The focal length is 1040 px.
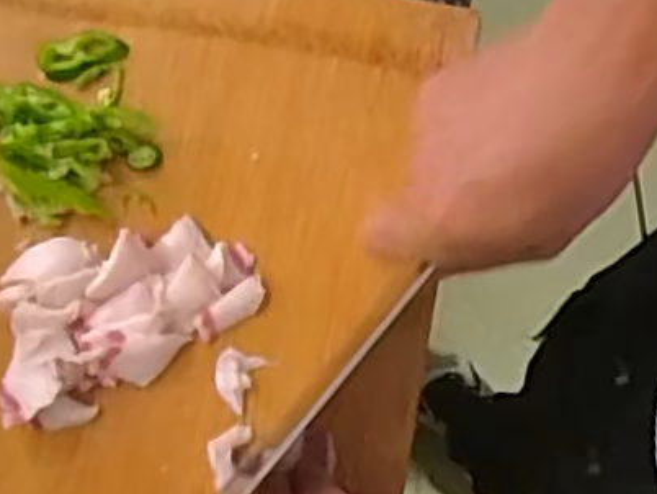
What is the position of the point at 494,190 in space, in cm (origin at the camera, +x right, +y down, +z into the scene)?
(6.3, -2.1, 41.7)

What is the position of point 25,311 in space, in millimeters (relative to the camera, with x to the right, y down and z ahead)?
(-144, 30, 478)

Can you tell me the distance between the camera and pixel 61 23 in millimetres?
544

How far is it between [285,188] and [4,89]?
15.2 centimetres

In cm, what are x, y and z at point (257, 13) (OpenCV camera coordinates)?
(-3.9, -12.4, 55.9)

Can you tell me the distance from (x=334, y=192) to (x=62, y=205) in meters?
0.14

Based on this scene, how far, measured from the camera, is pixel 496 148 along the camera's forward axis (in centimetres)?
42.0

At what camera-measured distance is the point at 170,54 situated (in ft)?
1.81

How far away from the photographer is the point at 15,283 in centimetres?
48.4

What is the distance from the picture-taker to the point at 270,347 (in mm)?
513

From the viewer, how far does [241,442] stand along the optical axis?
0.50 meters

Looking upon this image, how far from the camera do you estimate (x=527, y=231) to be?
429 mm

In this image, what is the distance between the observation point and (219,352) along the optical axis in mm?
506

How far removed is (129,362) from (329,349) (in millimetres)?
101

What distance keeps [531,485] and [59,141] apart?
2.920 feet

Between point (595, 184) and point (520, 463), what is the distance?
87.0 cm

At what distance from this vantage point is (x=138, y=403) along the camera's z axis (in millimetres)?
496
